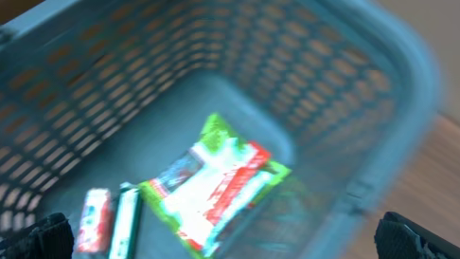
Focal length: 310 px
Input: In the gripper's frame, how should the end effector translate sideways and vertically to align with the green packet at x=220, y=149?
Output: left: 0.9 centimetres / down: 16.1 centimetres
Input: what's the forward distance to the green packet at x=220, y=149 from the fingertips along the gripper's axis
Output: about 31.0 centimetres
